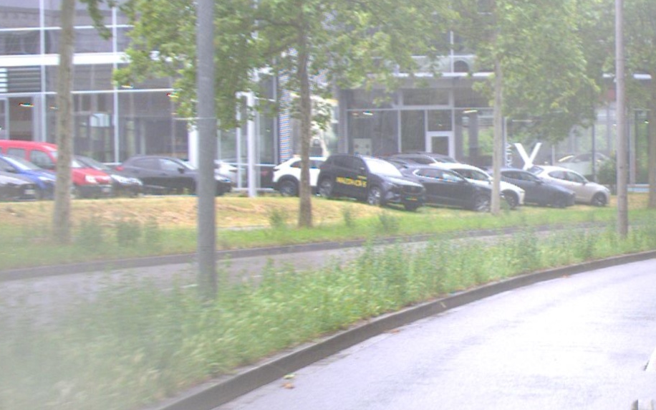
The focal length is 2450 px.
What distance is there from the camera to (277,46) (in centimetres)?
6442

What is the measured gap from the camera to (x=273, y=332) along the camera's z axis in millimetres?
20363

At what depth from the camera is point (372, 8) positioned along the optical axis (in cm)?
6434

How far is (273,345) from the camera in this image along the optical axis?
19.6 metres

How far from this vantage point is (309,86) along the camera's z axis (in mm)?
64773

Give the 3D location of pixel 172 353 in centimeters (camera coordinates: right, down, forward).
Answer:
(-103, 98, 1634)

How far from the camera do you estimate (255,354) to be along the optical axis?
62.7 feet

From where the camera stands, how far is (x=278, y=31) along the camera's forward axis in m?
62.1

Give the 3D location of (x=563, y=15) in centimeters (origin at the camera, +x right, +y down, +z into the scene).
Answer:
(705, -561, 7305)

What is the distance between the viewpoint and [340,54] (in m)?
60.5

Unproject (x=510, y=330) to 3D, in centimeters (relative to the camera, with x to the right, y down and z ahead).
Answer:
(204, 140, 2736)

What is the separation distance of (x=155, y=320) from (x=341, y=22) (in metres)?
41.3

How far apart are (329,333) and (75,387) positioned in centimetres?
808

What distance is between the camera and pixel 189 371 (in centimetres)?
1638

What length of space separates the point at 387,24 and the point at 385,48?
27.5ft
